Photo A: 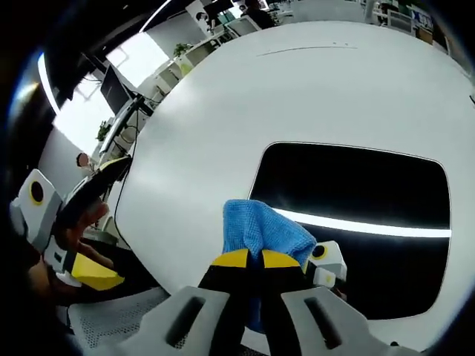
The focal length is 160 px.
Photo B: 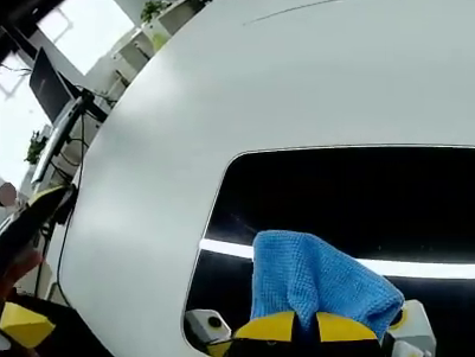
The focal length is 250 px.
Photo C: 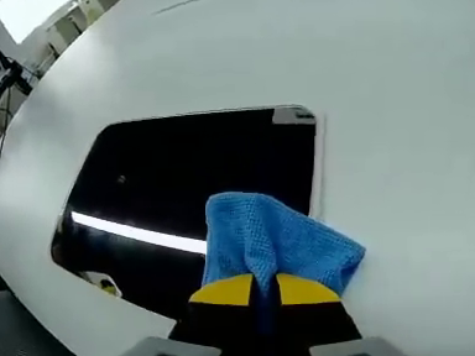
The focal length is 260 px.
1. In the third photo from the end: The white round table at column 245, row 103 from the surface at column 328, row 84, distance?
roughly 14.8cm
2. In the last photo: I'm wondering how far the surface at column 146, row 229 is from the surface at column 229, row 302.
roughly 11.2cm
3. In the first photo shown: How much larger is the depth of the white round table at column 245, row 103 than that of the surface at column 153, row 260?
roughly 6.3cm
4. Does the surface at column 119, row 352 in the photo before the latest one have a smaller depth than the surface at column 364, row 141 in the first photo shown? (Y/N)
N
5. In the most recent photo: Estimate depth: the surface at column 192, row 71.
roughly 26.9cm
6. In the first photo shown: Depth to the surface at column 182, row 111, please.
roughly 36.7cm
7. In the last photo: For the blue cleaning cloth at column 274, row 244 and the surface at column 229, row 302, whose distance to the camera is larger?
the blue cleaning cloth at column 274, row 244
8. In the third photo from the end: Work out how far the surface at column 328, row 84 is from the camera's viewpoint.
roughly 19.3cm
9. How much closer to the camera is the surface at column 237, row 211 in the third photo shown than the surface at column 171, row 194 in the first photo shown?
9.4cm
